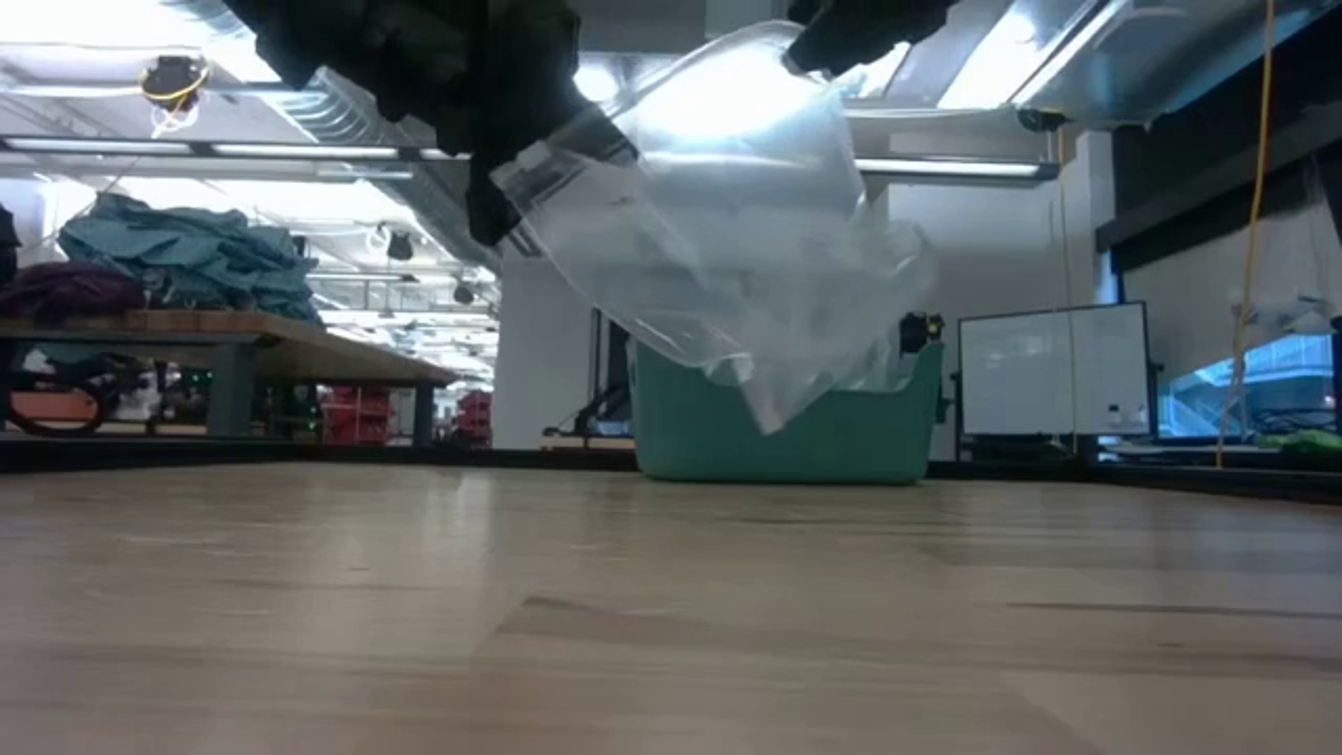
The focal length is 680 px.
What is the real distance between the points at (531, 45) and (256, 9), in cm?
18.0
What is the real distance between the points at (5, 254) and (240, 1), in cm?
20.7
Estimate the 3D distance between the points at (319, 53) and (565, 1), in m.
0.14
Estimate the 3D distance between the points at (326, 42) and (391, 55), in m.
0.04
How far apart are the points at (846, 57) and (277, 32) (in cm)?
30.6
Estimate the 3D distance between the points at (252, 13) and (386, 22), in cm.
10.4
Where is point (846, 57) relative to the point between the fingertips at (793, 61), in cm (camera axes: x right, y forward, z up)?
2.9, 0.5, 0.4
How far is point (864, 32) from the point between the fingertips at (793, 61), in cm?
4.0
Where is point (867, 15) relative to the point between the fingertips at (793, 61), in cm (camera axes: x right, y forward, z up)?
3.8, -0.5, 2.2
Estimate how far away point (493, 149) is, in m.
0.38
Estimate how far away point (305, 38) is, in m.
0.37
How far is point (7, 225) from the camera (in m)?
0.40
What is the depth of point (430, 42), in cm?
34.5
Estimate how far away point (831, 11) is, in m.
0.36
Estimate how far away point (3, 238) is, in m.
0.40
